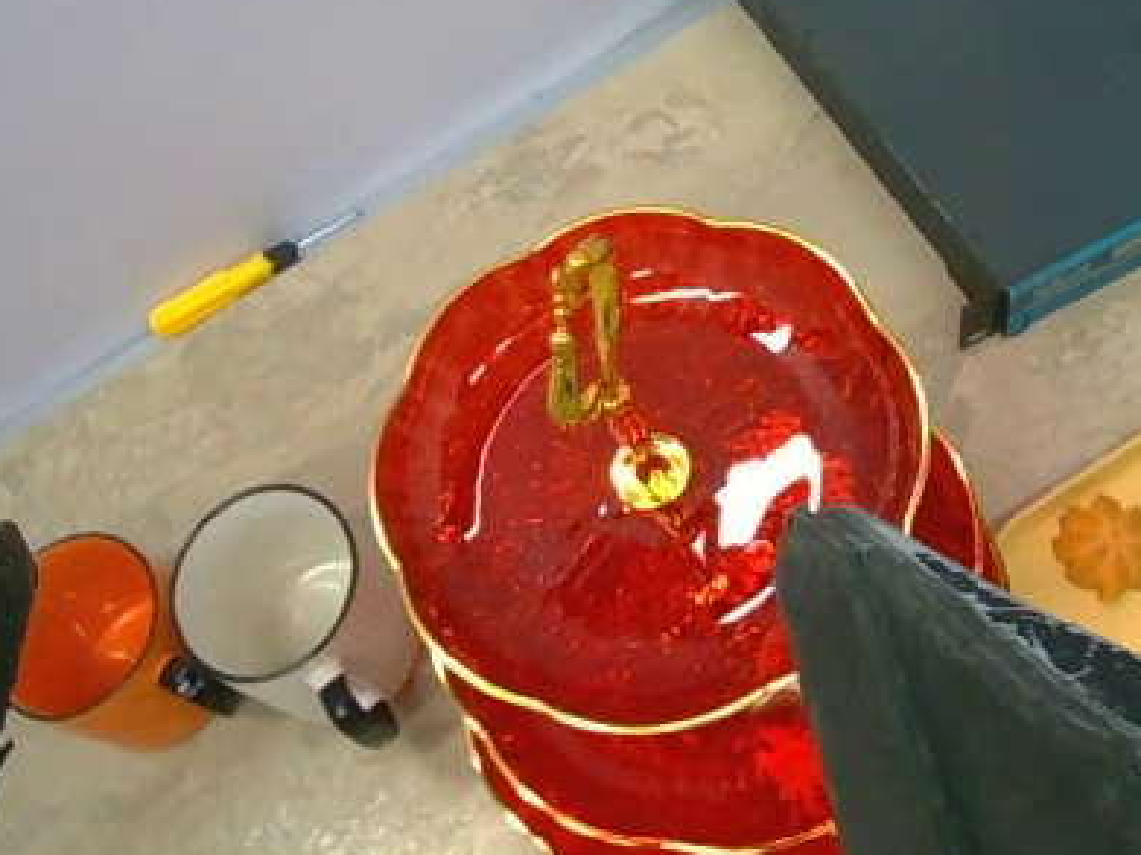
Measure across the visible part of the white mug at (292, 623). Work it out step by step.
True span ≈ 9.0 cm
Edge pixels: (271, 706), (325, 500)
Span in pixels = √((325 − 271)² + (706 − 500)²) = 213 px
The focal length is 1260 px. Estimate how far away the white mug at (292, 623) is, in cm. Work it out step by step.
Distance = focal length × true span / span in pixels = 1260 × 9.0 / 213 = 53.2 cm
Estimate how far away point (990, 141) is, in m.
0.605
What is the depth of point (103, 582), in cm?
60.2
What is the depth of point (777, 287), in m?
0.373
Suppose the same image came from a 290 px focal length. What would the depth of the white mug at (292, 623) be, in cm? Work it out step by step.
Distance = focal length × true span / span in pixels = 290 × 9.0 / 213 = 12.3 cm
